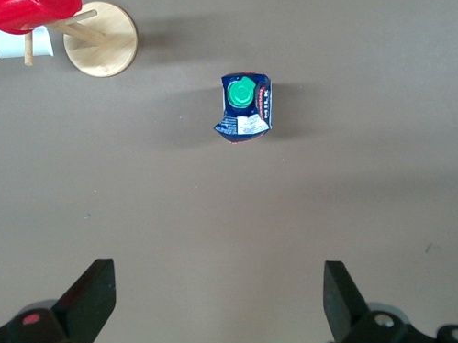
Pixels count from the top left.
Determine whether the green cap at column 241, row 89 is wider than 0.02 m. (yes/no)
Answer: Yes.
what depth is the green cap at column 241, row 89 at
Measure in m.
Answer: 0.419
Give me the range from the camera to the blue carton at column 245, row 121. Measure in m.
Answer: 0.420
Please compute the straight-line distance between the blue carton at column 245, row 121 and the green cap at column 241, row 89. Measure in m.
Answer: 0.038
